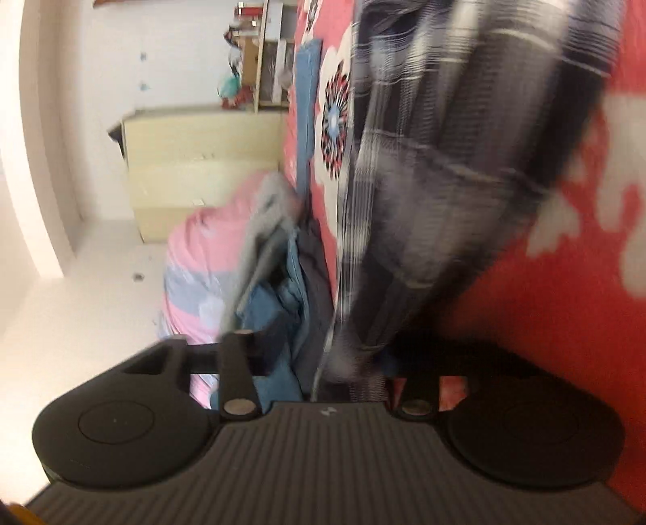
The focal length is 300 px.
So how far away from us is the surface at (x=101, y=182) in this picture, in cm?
224.1cm.
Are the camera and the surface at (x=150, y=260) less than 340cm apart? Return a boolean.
True
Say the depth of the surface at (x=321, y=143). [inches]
15.1in.
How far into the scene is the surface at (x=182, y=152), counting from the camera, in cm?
190.2cm.
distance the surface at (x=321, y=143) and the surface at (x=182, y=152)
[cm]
192.9cm.
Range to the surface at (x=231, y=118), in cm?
183.4cm.
